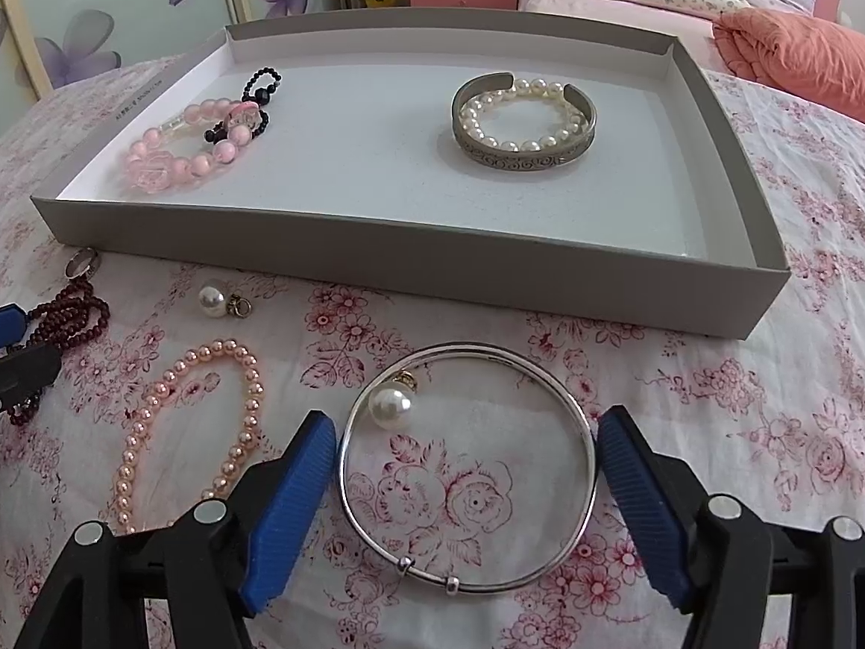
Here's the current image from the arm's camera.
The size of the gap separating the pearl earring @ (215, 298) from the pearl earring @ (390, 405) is 5.9 cm.
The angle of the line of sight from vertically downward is 35°.
